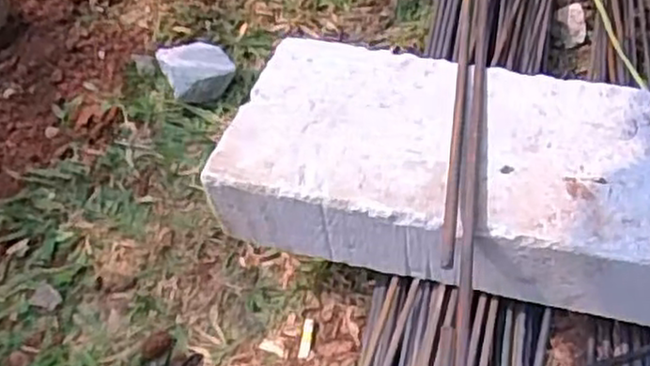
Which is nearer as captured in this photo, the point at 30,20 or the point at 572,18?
the point at 572,18

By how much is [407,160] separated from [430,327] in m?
0.151

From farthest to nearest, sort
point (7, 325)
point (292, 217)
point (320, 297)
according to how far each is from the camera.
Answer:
point (7, 325), point (320, 297), point (292, 217)

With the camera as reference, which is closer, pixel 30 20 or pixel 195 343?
pixel 195 343

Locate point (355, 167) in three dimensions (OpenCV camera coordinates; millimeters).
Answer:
(29, -14, 627)

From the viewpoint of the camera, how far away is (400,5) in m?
1.091

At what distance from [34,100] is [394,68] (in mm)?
650

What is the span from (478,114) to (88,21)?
0.815 metres

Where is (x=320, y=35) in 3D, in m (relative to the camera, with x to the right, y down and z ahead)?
(-0.004, -0.238, 1.129)

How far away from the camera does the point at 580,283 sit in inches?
22.74

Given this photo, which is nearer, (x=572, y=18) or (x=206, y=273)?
(x=206, y=273)

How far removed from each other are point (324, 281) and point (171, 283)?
6.95 inches

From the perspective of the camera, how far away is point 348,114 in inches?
26.38

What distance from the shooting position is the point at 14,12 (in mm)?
1244

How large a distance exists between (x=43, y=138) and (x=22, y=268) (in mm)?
222

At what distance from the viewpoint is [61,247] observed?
910mm

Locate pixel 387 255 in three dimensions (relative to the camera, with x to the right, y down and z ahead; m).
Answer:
(0.058, 0.064, 0.641)

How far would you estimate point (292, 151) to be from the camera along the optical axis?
2.133 feet

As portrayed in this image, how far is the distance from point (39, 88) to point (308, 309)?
0.614 meters

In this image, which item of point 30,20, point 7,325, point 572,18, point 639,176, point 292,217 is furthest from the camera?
point 30,20

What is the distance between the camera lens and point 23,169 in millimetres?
1013

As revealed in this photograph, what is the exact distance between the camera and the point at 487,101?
0.659 meters

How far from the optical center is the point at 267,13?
3.825 feet
